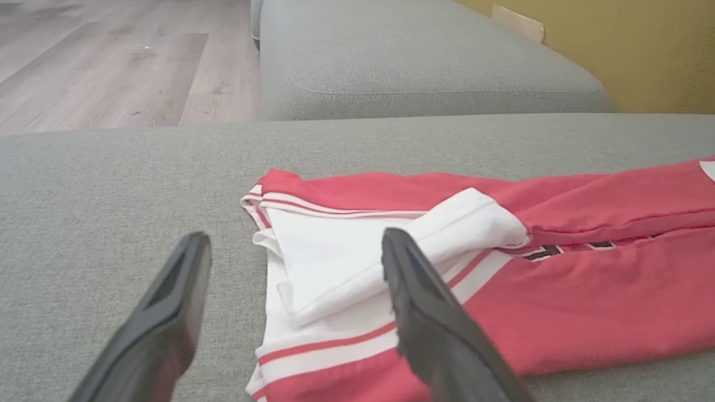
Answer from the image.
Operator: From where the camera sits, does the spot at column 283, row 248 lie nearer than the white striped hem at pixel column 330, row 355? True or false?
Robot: false
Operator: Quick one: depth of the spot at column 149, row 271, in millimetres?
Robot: 249 millimetres
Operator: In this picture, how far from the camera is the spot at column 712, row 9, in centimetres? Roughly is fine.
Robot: 67 centimetres
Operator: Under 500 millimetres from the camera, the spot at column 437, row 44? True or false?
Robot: false
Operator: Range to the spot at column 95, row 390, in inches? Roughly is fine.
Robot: 2 inches
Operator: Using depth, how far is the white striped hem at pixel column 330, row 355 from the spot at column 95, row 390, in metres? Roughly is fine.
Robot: 0.15 metres
